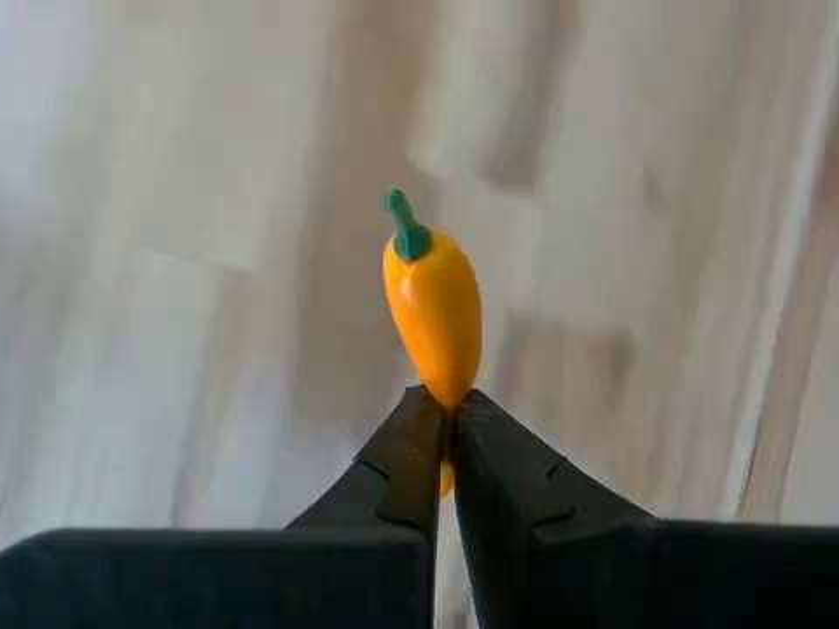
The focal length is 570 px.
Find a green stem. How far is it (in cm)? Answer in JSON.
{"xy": [413, 235], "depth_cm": 9.8}
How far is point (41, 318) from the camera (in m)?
0.20
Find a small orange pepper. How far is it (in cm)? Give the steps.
Pixel: (432, 290)
Opposite edges: (391, 314), (476, 285)
Apparent size = sqrt((476 - 391)**2 + (314 - 285)**2) = 90 px
Real size ~ 1.6 cm
Depth = focal length * real size / apparent size = 570 * 1.6 / 90 = 10.1 cm
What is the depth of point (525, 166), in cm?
19.0
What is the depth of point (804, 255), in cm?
18.3
